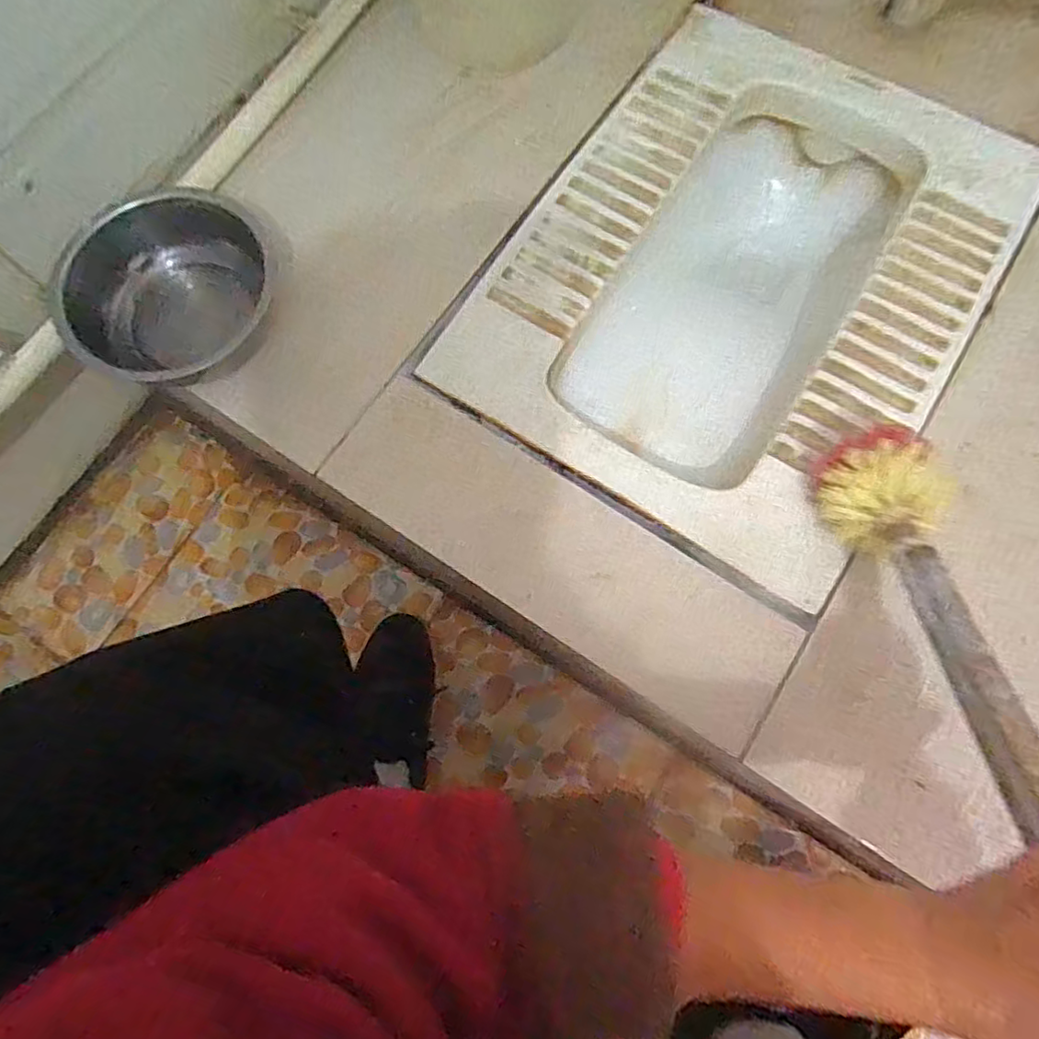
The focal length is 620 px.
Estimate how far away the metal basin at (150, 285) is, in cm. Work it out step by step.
Edges: (50, 283), (276, 283)
Physical size ≈ 20.5 cm
Size in the image = 276 − 50 = 226 px
Distance from the camera = focal length × physical size ÷ size in the image = 620 × 20.5 ÷ 226 = 56.2 cm
